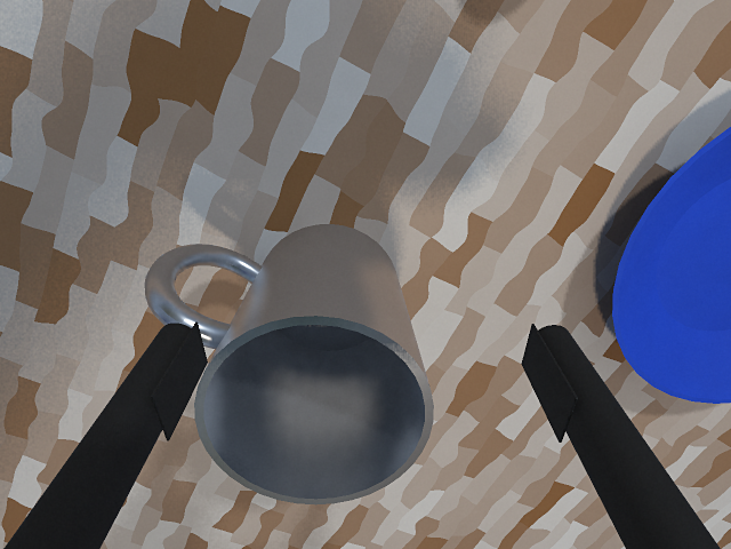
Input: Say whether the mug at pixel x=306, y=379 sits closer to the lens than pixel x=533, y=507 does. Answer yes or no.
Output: yes
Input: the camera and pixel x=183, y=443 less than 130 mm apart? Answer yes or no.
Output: no
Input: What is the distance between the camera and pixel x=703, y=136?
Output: 206 mm
